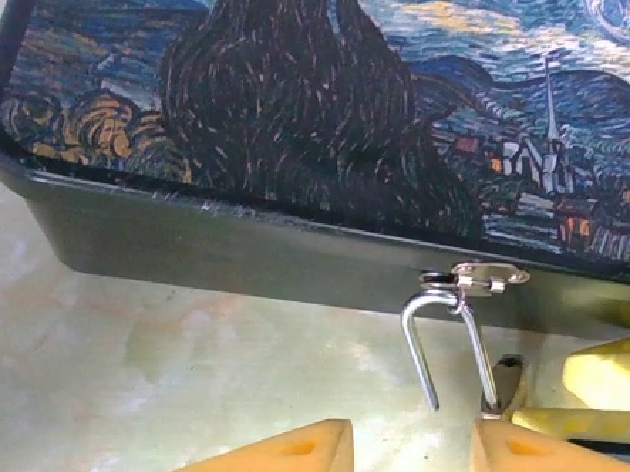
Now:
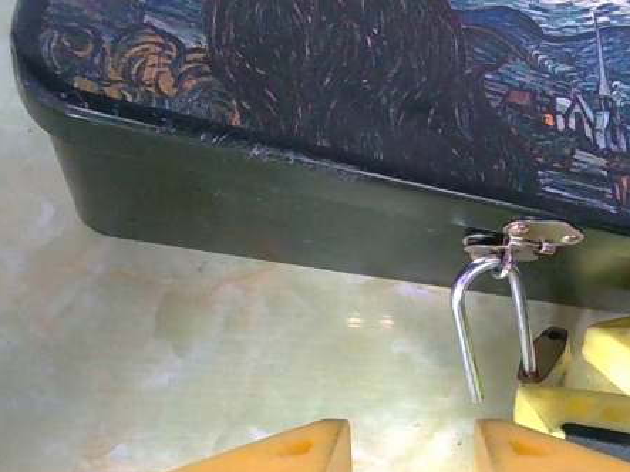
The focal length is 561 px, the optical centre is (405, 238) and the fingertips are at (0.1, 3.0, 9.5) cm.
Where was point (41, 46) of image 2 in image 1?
[3, 115]
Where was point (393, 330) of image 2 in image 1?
[359, 349]
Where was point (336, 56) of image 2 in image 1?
[286, 112]
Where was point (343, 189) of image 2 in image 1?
[293, 237]
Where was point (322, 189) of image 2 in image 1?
[273, 237]
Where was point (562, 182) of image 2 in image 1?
[507, 225]
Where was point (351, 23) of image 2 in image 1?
[303, 79]
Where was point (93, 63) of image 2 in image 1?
[51, 129]
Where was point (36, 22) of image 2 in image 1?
out of view
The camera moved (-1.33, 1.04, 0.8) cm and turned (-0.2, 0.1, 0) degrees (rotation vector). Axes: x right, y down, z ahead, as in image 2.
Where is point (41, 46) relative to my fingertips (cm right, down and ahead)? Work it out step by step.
In image 1: (3, 115)
Lens distortion: small
With the camera's turn undone = (3, 115) rotated by (0.2, -0.1, 0) degrees = (1, 113)
Parallax in y = 113 - 46 = 67 px
Pixels from centre = 113 - 238 = -125 px
Depth = (focal length * move down - pixels from centre * move ahead) / parallax = (561 * 1.04 - (-125) * 0.8) / 67 = (583.44 - (-100)) / 67 = 683.44 / 67 = 10.2 cm
Right of the camera = (x - centre x) * depth / focal length = (41 - 405) * 10.2 / 561 = -6.6 cm
Down from the camera = (y - centre y) * depth / focal length = (46 - 238) * 10.2 / 561 = -3.5 cm
From the fingertips = (right, down, depth) - fingertips = (-6.6, -3.5, 10.2) - (0.1, 3.0, 9.5) = (-6.7, -6.5, 0.7) cm
Is that point where the fingertips would close? no
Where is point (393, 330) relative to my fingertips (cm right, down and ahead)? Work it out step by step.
In image 1: (359, 349)
Lens distortion: small
With the camera's turn undone = (359, 349) rotated by (0.2, -0.1, 0) degrees = (358, 347)
Parallax in x = 358 - 393 = -35 px
Pixels from centre = 358 - 405 = -47 px
Depth = (focal length * move right - pixels from centre * move ahead) / parallax = (561 * (-1.33) - (-47) * 0.8) / (-35) = (-746.13 - (-37.6)) / (-35) = -708.53 / (-35) = 20.2 cm
Right of the camera = (x - centre x) * depth / focal length = (393 - 405) * 20.2 / 561 = -0.4 cm
Down from the camera = (y - centre y) * depth / focal length = (330 - 238) * 20.2 / 561 = 3.3 cm
From the fingertips = (right, down, depth) - fingertips = (-0.4, 3.3, 20.2) - (0.1, 3.0, 9.5) = (-0.5, 0.3, 10.7) cm
Is that point where the fingertips would close? no
